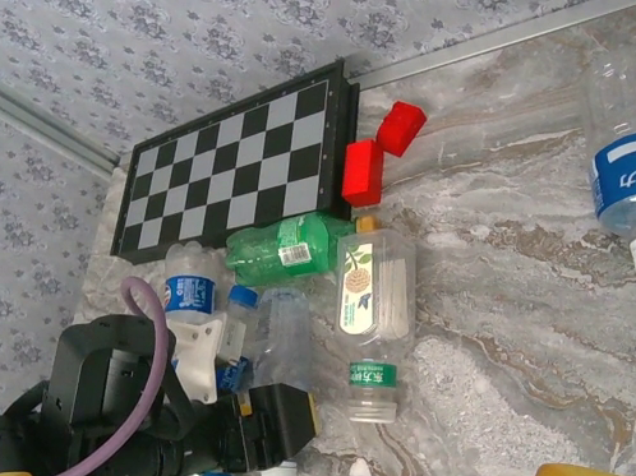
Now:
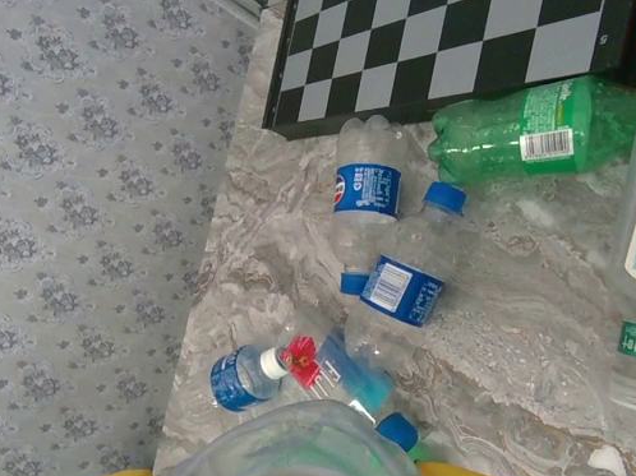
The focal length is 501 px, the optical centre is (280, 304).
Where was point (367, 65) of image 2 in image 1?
[186, 207]
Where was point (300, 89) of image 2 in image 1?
[140, 225]
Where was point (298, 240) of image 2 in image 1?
hidden
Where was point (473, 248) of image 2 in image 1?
[267, 332]
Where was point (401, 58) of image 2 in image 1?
[209, 202]
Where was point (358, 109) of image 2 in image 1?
[181, 237]
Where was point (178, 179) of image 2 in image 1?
[38, 302]
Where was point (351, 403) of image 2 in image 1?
hidden
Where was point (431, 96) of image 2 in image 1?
[228, 227]
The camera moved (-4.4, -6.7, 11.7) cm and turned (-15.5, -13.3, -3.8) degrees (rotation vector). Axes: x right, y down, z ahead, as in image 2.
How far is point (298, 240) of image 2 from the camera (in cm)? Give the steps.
Same point in image 1: hidden, so can't triangulate
Depth by eye ≈ 56.1 cm
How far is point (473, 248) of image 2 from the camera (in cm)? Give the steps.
Same point in image 1: (267, 332)
Lens distortion: small
With the camera's turn undone = (267, 332) rotated by (15.5, 13.3, 3.8) degrees = (389, 196)
Disparity in x = 389 − 473 = -84 px
Pixels from centre = 389 − 280 = 109 px
Depth = (focal length × move right − pixels from centre × move ahead) ÷ disparity = (501 × (-4.4) − 109 × 11.7) ÷ (-84) = (-2204.4 − 1275.3) ÷ (-84) = -3479.7 ÷ (-84) = 41.4 cm
